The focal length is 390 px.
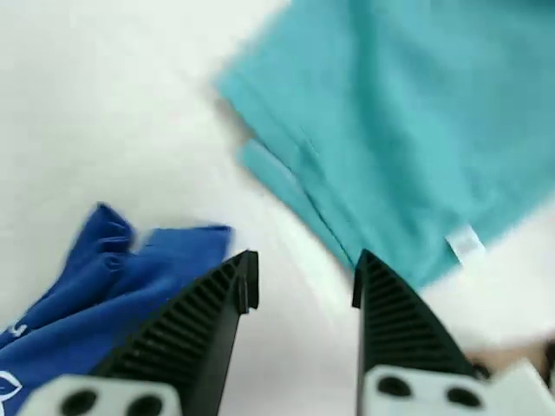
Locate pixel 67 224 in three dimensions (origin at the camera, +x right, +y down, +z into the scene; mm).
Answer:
(-140, 10, 262)

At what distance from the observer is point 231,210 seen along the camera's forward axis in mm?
241

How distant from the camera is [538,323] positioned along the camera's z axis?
0.753 feet

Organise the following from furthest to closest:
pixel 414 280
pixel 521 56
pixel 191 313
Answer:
pixel 414 280, pixel 521 56, pixel 191 313

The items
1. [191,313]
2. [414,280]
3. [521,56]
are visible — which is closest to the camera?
[191,313]

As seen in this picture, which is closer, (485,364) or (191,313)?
(191,313)

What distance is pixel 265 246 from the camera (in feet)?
0.80

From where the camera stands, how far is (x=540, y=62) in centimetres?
19.3

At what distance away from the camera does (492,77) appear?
19.9cm

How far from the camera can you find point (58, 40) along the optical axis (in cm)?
22.8

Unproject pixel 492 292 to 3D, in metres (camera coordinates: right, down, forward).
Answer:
(0.126, 0.049, 0.229)

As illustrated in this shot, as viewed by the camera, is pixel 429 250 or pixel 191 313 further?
pixel 429 250

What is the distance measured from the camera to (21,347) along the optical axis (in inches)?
9.44

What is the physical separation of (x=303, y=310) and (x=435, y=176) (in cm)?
11.4

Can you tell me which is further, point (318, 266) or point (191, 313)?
point (318, 266)

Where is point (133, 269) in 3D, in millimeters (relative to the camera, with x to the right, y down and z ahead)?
(-84, 36, 232)

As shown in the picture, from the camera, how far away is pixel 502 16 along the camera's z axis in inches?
7.49

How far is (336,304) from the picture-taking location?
24.7 centimetres

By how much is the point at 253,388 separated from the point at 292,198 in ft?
0.46

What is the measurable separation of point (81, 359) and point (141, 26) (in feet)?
0.66

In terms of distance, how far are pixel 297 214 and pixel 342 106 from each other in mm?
68

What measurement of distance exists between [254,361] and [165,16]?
220mm

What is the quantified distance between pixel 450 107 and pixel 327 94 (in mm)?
64
